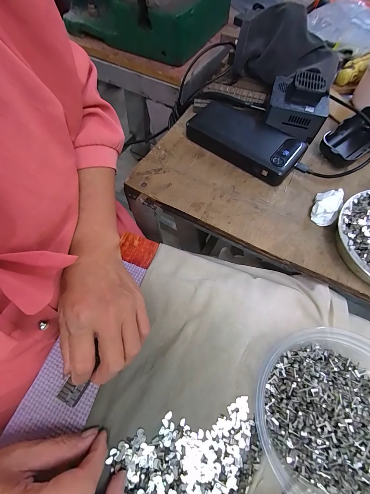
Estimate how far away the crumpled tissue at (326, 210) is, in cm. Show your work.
Opposite edges: (327, 191), (327, 226)
Actual span ≈ 4.1 cm
Span in pixels = 226 − 191 = 35 px
Focal length ≈ 230 px
Distance = focal length × actual span / span in pixels = 230 × 4.1 / 35 = 26.9 cm
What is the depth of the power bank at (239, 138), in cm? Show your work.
Opposite edges: (197, 112), (294, 166)
Actual span ≈ 15.2 cm
Span in pixels = √((294 − 197)² + (166 − 112)²) = 111 px
Distance = focal length × actual span / span in pixels = 230 × 15.2 / 111 = 31.5 cm
